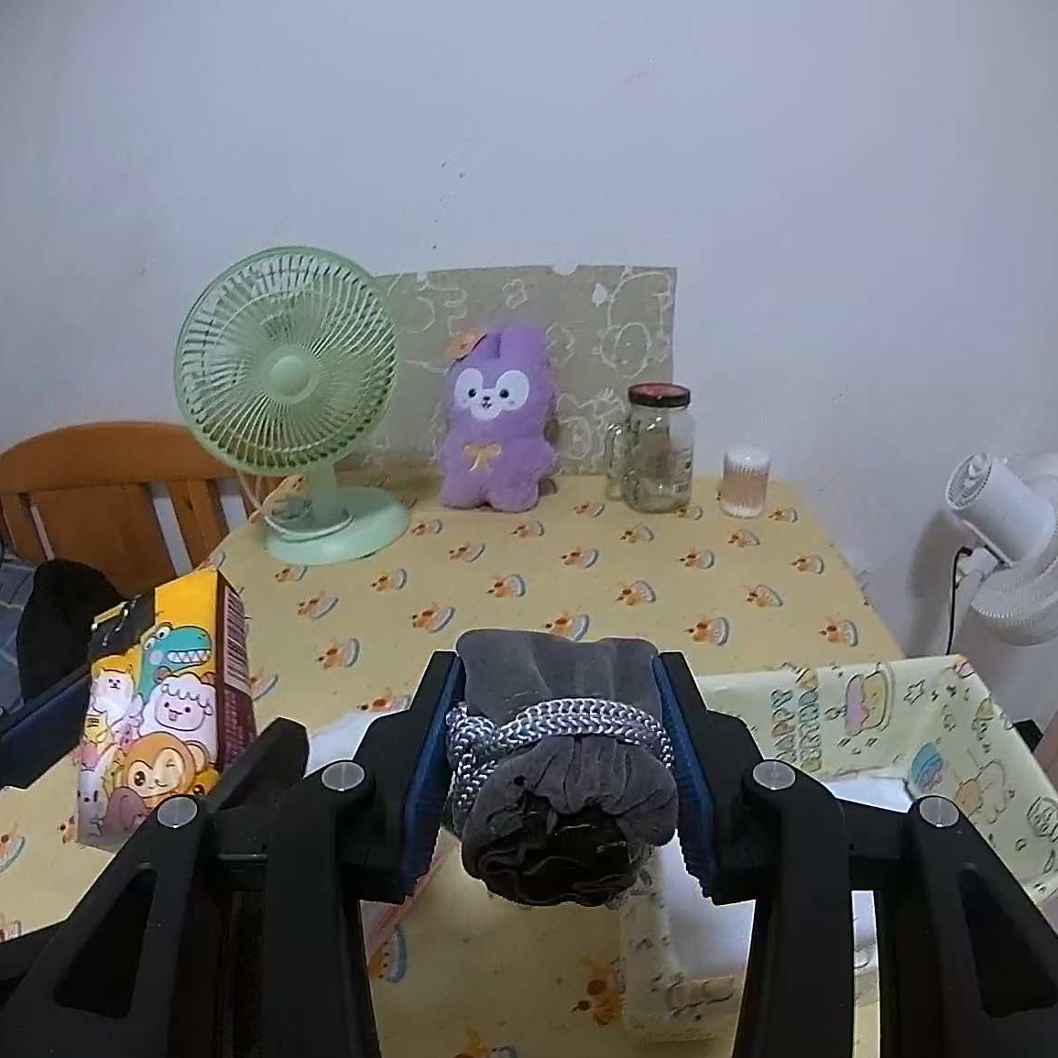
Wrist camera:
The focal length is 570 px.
<question>If you covered the left half of this photo with your hand, would most of the green desk fan still be visible?</question>
<answer>no</answer>
<question>Is it false that the green desk fan sits right of the photo's centre?</question>
<answer>yes</answer>
<question>A laser rangefinder at the camera fires one pulse that strikes both the purple plush toy and the green desk fan. Does the reflection off the purple plush toy come back earlier?</question>
<answer>no</answer>
<question>Pulled directly away from the camera, would the green desk fan lead the way ahead of the purple plush toy?</question>
<answer>no</answer>
<question>Which side of the cartoon-print fabric box at column 171, row 712 do I nudge, left or right, so it ends up farther from the middle of the image?</question>
<answer>right</answer>
